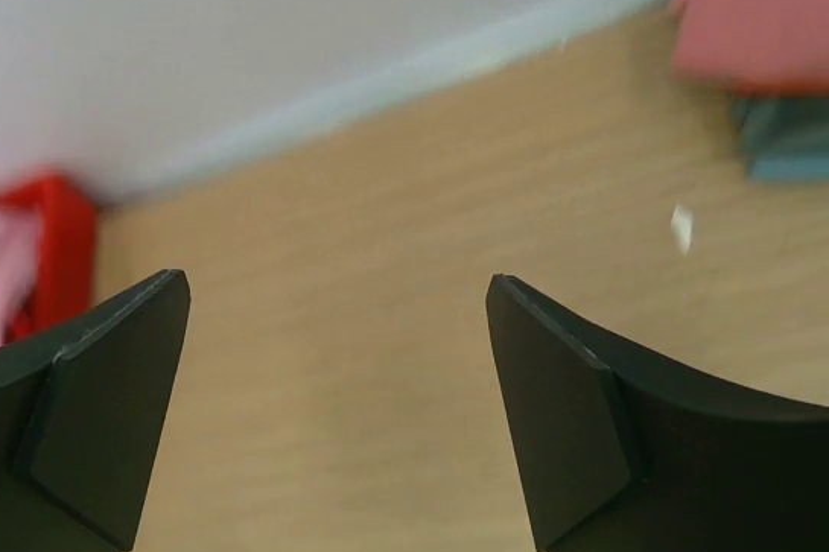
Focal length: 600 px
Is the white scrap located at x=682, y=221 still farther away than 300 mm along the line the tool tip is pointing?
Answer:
No.
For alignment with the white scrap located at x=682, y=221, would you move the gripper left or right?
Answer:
Right.
